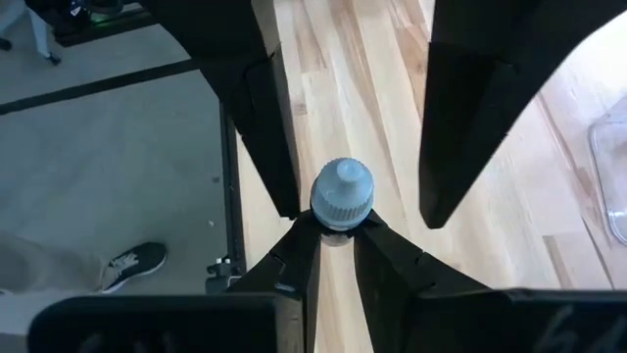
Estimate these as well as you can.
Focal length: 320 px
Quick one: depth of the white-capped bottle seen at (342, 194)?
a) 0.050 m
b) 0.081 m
b) 0.081 m

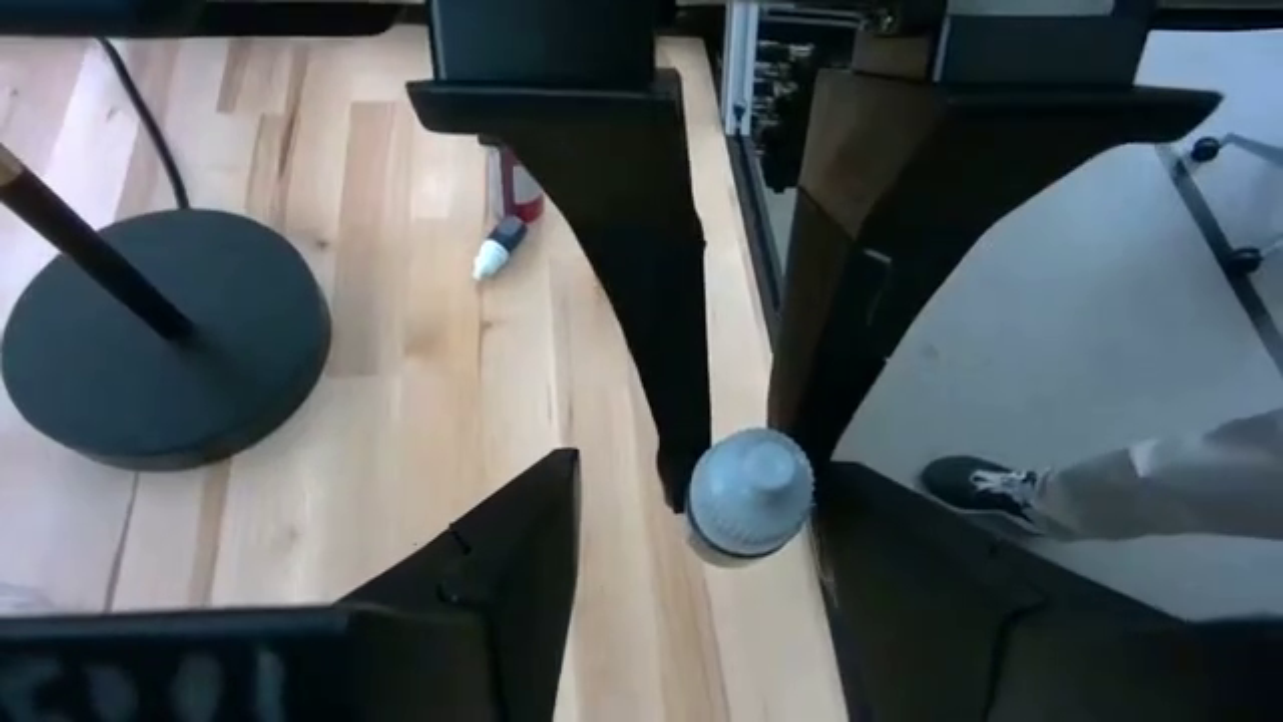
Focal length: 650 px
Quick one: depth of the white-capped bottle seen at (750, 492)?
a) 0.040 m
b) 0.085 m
b) 0.085 m

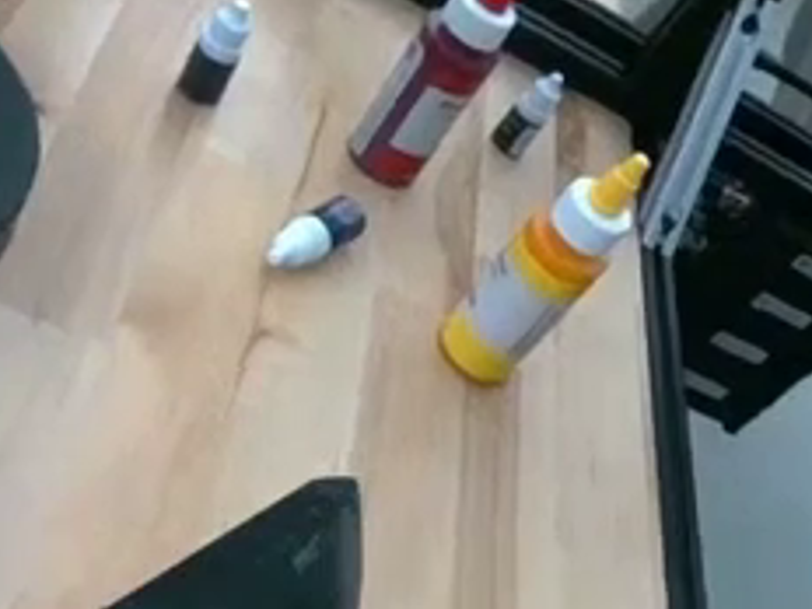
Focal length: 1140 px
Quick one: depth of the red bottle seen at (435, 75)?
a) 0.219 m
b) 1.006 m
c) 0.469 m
c) 0.469 m

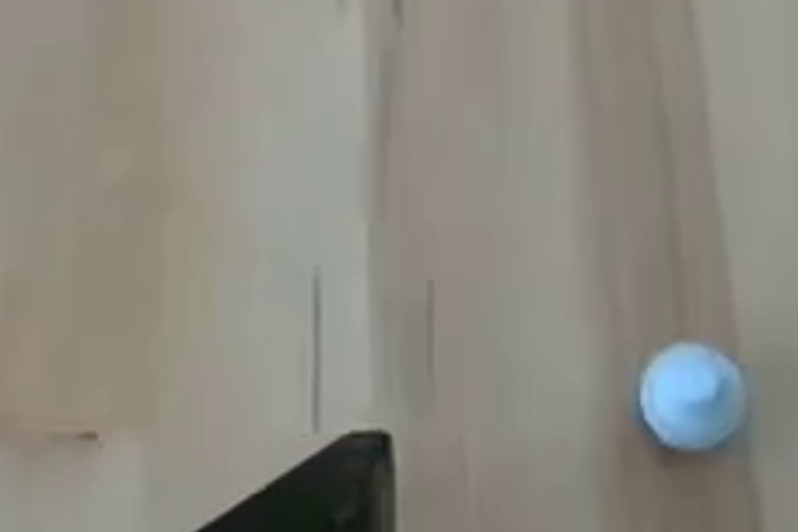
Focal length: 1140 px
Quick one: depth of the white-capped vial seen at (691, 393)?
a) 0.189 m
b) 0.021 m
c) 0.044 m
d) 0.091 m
a) 0.189 m

